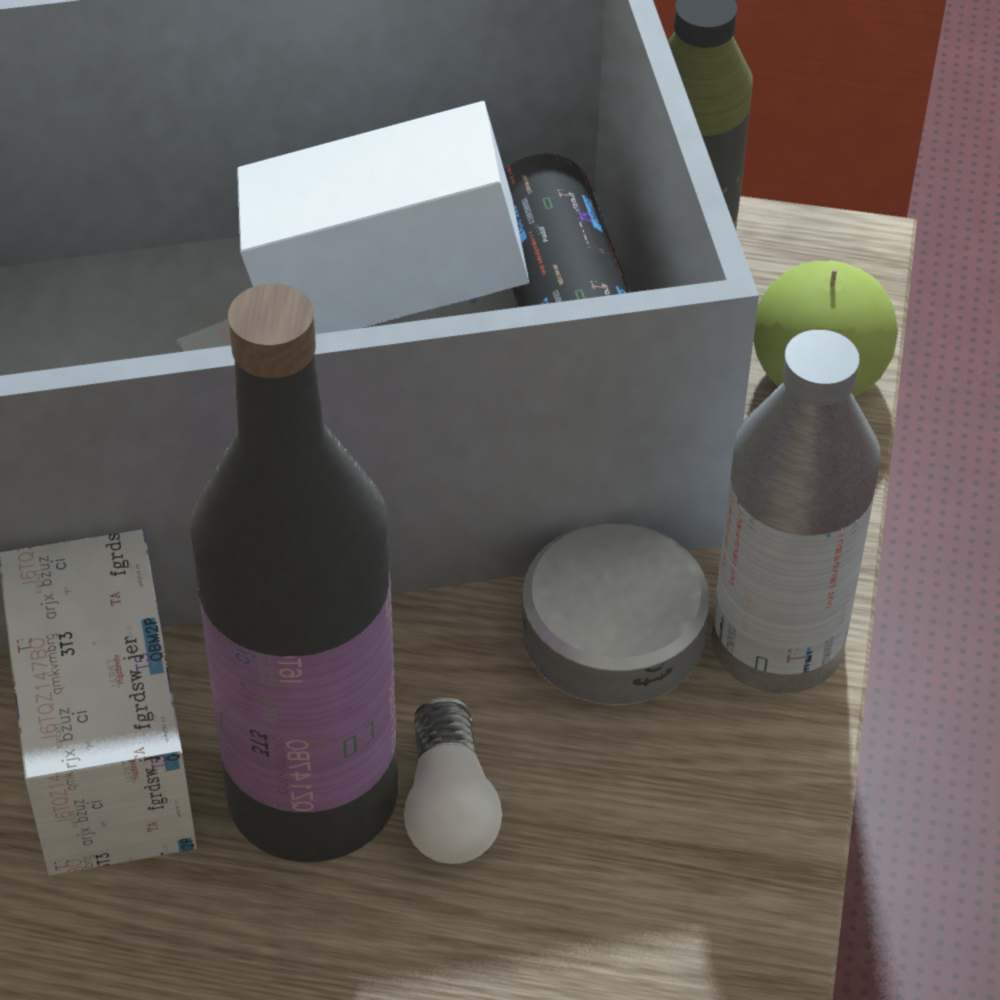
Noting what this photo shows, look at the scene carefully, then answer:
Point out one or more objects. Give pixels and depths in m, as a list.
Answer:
- bottle (295, 603): 0.948 m

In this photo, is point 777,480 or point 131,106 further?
point 131,106

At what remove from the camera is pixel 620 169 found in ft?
4.189

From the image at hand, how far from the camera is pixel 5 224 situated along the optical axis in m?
1.294

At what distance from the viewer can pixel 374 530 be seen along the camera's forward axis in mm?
959

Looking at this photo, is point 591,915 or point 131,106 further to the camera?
point 131,106

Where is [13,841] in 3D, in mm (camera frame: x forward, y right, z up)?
(1094, -212, -149)

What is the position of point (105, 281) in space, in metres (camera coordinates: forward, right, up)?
(1.310, -0.205, 0.114)

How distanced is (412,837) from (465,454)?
6.75 inches

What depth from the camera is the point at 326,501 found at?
3.065ft

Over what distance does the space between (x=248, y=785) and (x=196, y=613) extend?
0.133 meters

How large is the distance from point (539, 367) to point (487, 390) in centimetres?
2.5

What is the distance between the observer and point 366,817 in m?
1.079

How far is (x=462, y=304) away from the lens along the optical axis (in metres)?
1.248

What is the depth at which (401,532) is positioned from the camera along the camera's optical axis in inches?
45.25

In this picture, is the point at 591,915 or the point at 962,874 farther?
the point at 962,874

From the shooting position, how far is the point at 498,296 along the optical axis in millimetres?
1251

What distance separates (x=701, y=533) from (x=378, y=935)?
0.257m
